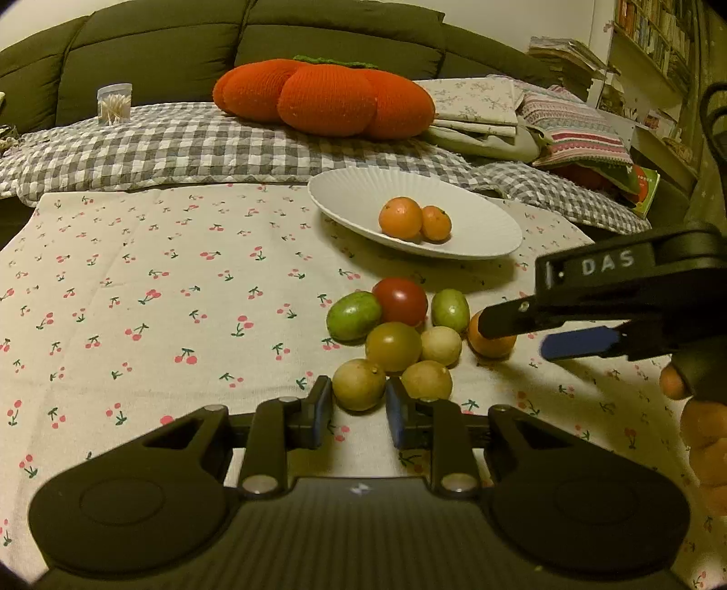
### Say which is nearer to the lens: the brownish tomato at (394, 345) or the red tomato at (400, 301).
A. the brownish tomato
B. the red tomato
A

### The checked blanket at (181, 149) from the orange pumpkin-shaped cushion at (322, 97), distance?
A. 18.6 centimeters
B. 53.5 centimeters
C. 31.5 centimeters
A

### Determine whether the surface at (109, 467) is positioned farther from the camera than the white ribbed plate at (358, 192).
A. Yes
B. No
B

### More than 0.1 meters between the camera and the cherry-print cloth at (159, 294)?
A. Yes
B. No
A

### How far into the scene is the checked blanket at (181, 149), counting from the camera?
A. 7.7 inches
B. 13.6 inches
B

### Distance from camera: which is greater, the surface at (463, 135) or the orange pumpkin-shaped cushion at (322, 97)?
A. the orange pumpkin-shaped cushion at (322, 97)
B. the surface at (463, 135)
B

